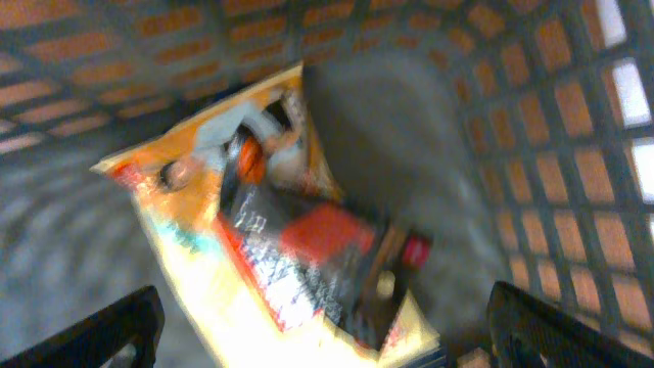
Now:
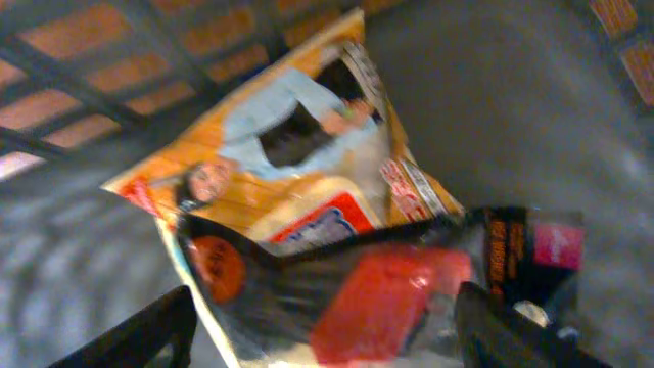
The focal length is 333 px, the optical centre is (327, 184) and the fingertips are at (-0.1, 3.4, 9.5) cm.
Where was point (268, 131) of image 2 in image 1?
[227, 143]
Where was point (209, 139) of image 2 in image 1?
[184, 143]
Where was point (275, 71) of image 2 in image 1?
[234, 101]
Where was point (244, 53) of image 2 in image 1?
[212, 84]
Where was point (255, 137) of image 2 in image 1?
[218, 146]
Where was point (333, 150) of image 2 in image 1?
[269, 163]
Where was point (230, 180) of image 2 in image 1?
[197, 174]
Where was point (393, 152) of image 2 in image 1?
[308, 168]
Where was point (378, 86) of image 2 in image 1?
[303, 122]
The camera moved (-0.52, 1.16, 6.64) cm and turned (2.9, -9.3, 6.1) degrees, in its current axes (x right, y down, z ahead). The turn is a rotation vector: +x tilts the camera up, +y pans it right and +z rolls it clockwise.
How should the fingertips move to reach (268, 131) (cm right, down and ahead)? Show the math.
Match in image 1: (227, 143)
Lens distortion: small
Without the rotation = (227, 143) rotated by (-2.9, 9.3, -6.1) degrees = (281, 169)
Disparity in y = 169 - 131 = 38 px
Pixels from centre = 169 - 184 = -15 px
Depth = (focal length * move down - pixels from centre * move ahead) / disparity = (333 * 1.16 - (-15) * 6.64) / 38 = (386.28 - (-99.6)) / 38 = 485.88 / 38 = 12.8 cm
Right of the camera = (x - centre x) * depth / focal length = (268 - 327) * 12.8 / 333 = -2.3 cm
Down from the camera = (y - centre y) * depth / focal length = (131 - 184) * 12.8 / 333 = -2.0 cm
From the fingertips = (right, down, depth) - fingertips = (-2.3, -2.0, 12.8) - (-0.1, 3.4, 9.5) = (-2.2, -5.4, 3.3) cm
Would closing now pinch that exact spot? no
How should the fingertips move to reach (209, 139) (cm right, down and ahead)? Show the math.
Match in image 1: (184, 143)
Lens distortion: small
Without the rotation = (184, 143) rotated by (-2.9, 9.3, -6.1) degrees = (242, 174)
Disparity in y = 174 - 139 = 35 px
Pixels from centre = 174 - 184 = -10 px
Depth = (focal length * move down - pixels from centre * move ahead) / disparity = (333 * 1.16 - (-10) * 6.64) / 35 = (386.28 - (-66.4)) / 35 = 452.68 / 35 = 12.9 cm
Right of the camera = (x - centre x) * depth / focal length = (209 - 327) * 12.9 / 333 = -4.6 cm
Down from the camera = (y - centre y) * depth / focal length = (139 - 184) * 12.9 / 333 = -1.7 cm
From the fingertips = (right, down, depth) - fingertips = (-4.6, -1.7, 12.9) - (-0.1, 3.4, 9.5) = (-4.5, -5.1, 3.4) cm
Would closing now pinch that exact spot? no
